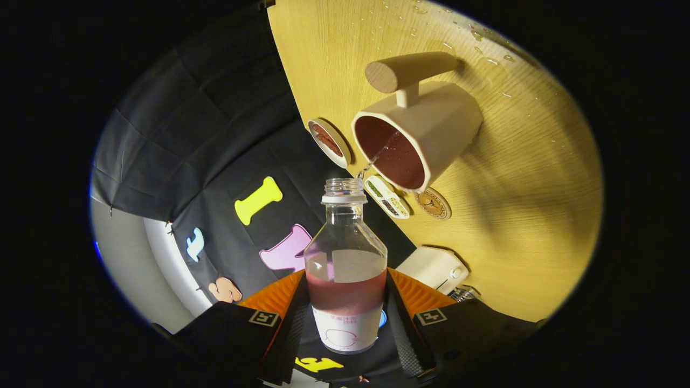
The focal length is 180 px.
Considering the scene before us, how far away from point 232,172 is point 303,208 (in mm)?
594

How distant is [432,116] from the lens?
0.312 ft

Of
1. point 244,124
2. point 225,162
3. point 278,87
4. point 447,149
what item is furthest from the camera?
point 225,162

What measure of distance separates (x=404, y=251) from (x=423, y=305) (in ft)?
2.309

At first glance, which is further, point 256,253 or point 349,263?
point 256,253

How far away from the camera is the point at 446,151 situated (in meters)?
0.104

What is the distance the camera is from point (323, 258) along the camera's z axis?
0.360 feet

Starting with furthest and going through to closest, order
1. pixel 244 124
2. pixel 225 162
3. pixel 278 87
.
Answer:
pixel 225 162, pixel 244 124, pixel 278 87

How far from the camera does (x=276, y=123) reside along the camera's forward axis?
919mm

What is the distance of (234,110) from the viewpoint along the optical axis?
0.665 metres

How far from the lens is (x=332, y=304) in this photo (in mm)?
104

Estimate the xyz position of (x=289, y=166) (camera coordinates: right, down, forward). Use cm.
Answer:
(-32.6, -21.3, 88.5)

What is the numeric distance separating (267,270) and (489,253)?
915mm

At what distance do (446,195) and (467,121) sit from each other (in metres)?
0.211

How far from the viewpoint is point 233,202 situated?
876mm

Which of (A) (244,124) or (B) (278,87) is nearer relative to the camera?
(B) (278,87)

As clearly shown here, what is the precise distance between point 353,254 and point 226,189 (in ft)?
3.669

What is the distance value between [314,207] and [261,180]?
37.0cm

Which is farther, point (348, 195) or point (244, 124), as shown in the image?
point (244, 124)

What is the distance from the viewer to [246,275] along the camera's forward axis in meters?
0.771

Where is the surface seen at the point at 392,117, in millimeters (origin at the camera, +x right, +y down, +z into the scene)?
(25, -59, 95)

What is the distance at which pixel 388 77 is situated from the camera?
0.062 metres

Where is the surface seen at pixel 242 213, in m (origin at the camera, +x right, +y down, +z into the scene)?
(-0.601, 0.080, 0.851)
